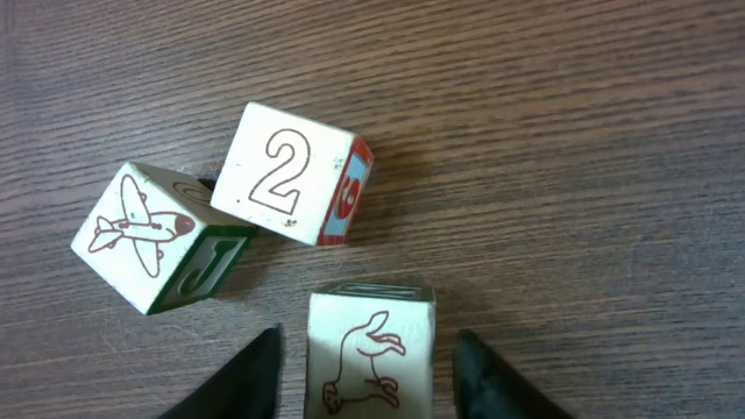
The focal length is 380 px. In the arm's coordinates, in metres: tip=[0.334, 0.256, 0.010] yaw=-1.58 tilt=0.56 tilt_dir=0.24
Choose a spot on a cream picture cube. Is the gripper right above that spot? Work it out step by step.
Cream picture cube: pixel (370, 319)
Going straight down, the gripper lands at: (368, 347)
Gap right in the image ≈ 0.002 m
Gap up in the image ≈ 0.009 m
Image right, in the arm's axes = (cos(yaw), sin(yaw)) = (cos(-1.58), sin(-1.58)) = (-0.009, -1.000)
Image up, in the arm's axes = (-sin(yaw), cos(yaw)) = (1.000, -0.009)
Move = gap right * image right + gap up * image up = 0.002 * (-0.009, -1.000) + 0.009 * (1.000, -0.009) = (0.009, -0.002) m
Target = tip + move = (0.334, 0.256) + (0.009, -0.002) = (0.343, 0.254) m
Length of the move = sqrt(0.009^2 + (-0.002)^2) = 0.009 m
Lined up (within 0.02 m)? 0.009 < 0.02, so yes
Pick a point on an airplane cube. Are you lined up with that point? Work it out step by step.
Airplane cube: pixel (161, 244)
Going straight down, the gripper lands at: (368, 347)
Gap right in the image ≈ -0.052 m
Gap up in the image ≈ 0.026 m
Image right, in the arm's axes = (cos(yaw), sin(yaw)) = (cos(-1.58), sin(-1.58)) = (-0.009, -1.000)
Image up, in the arm's axes = (-sin(yaw), cos(yaw)) = (1.000, -0.009)
Move = gap right * image right + gap up * image up = -0.052 * (-0.009, -1.000) + 0.026 * (1.000, -0.009) = (0.026, 0.052) m
Target = tip + move = (0.334, 0.256) + (0.026, 0.052) = (0.360, 0.308) m
Length of the move = sqrt(0.026^2 + 0.052^2) = 0.058 m
Lined up (within 0.02 m)? 0.058 >= 0.02, so no
